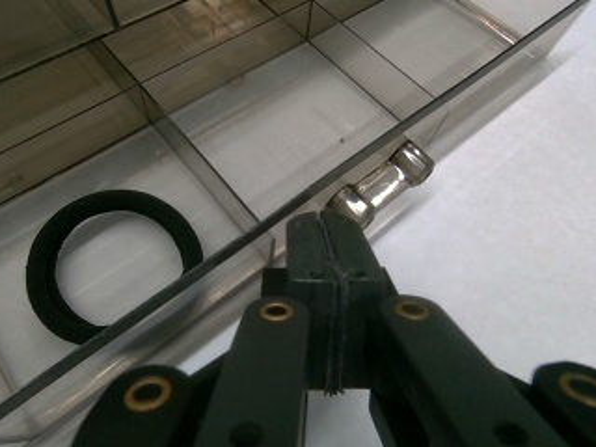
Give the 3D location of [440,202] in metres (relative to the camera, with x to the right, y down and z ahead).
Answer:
(0.047, -0.007, 0.136)

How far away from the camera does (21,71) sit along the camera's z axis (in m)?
0.099

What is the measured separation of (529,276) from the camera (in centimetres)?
12.5

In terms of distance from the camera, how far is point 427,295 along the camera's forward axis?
0.393ft

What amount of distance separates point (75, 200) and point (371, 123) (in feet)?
0.337

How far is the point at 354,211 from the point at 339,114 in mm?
55

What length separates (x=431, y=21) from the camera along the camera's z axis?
7.10 inches

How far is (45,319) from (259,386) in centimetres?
8.2

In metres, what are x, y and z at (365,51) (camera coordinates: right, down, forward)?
(0.028, -0.071, 0.168)

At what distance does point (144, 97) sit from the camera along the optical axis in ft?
0.427

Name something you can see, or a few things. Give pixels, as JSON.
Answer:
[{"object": "black ring", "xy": [112, 261]}]

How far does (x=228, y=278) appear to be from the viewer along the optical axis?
10.6 cm

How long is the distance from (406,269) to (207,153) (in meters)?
0.075

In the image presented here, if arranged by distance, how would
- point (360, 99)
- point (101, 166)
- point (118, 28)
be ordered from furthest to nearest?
point (360, 99) > point (101, 166) > point (118, 28)

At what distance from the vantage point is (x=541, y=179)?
143 mm

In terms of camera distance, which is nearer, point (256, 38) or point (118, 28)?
point (118, 28)

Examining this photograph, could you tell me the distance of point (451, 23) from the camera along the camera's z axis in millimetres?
181

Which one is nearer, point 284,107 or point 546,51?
point 284,107
